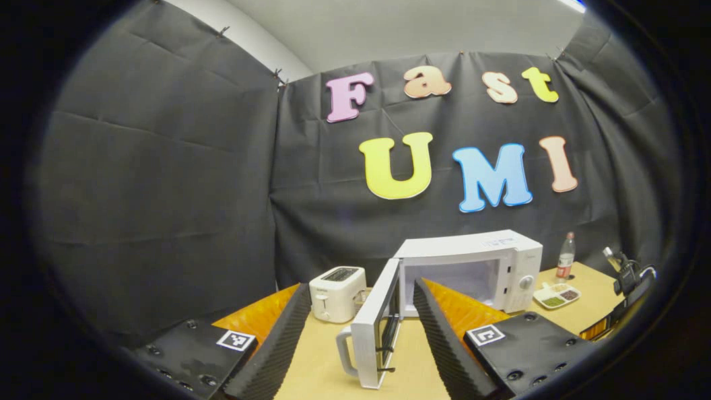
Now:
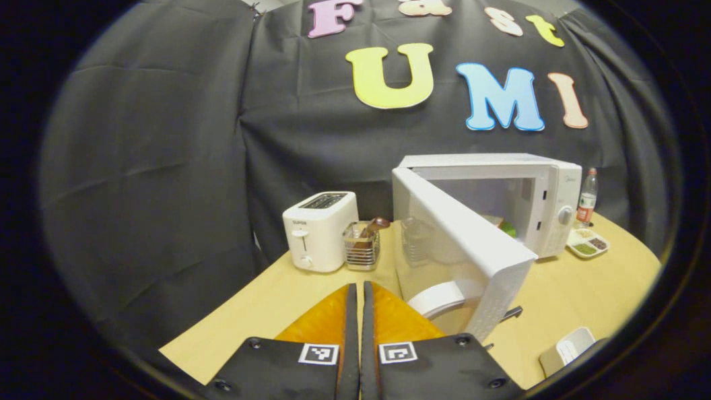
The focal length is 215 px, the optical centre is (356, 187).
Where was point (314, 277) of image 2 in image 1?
[330, 325]
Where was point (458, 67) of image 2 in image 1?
[454, 154]
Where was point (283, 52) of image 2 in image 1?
[305, 136]
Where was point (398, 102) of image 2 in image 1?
[402, 193]
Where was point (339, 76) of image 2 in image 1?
[353, 165]
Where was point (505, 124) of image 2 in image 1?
[494, 203]
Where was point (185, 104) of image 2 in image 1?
[224, 182]
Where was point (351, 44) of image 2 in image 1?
[364, 131]
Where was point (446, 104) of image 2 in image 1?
[443, 190]
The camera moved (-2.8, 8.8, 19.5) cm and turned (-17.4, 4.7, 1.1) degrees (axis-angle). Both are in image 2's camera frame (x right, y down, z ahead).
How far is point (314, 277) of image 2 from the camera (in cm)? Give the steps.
Same point in image 1: (330, 325)
Lens distortion: too large to triangulate
Estimated depth ≈ 48.0 cm
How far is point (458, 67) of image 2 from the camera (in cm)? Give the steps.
Same point in image 1: (454, 154)
Lens distortion: too large to triangulate
Estimated depth ≈ 65.6 cm
